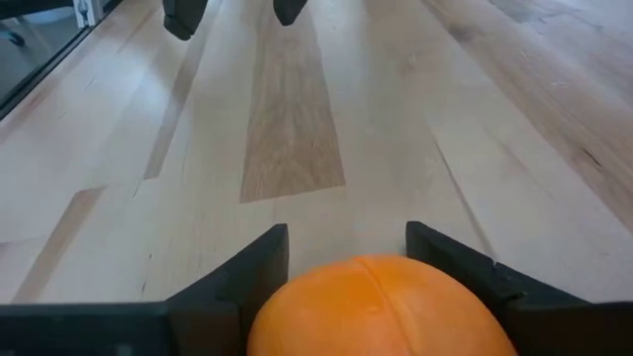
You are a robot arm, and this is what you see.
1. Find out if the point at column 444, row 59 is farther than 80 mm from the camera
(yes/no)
Yes.
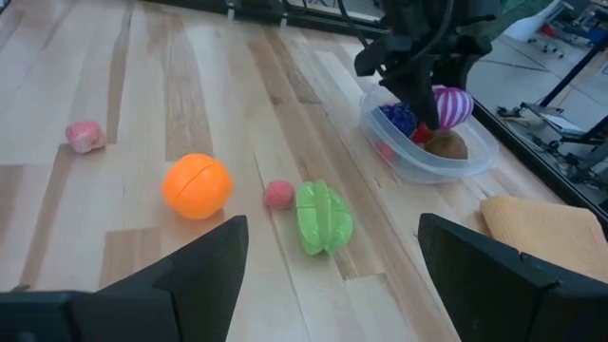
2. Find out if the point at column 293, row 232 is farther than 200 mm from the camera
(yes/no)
Yes.
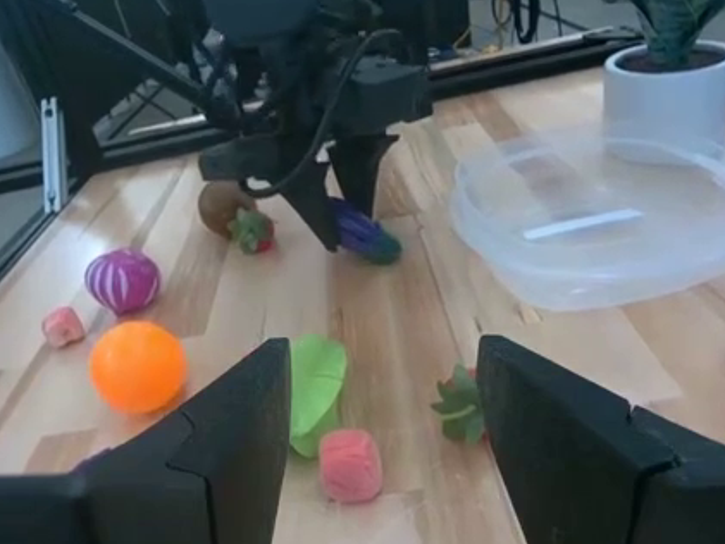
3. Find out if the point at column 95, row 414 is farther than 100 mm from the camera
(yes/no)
Yes.
